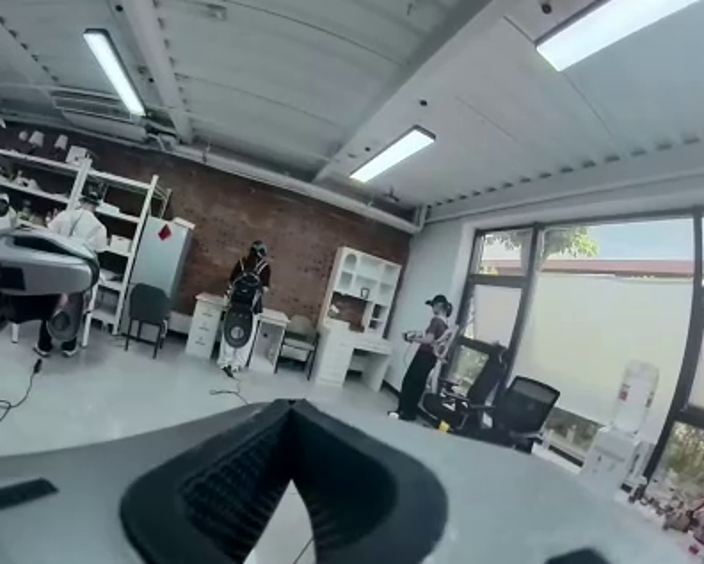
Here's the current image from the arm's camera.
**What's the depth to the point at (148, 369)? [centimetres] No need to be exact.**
215 centimetres

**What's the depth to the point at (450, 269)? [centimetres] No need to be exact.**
380 centimetres

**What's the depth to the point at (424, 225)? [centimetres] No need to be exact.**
456 centimetres

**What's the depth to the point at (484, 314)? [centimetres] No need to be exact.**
353 centimetres

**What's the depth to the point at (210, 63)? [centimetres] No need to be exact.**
174 centimetres

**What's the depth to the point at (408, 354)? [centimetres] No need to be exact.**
403 centimetres

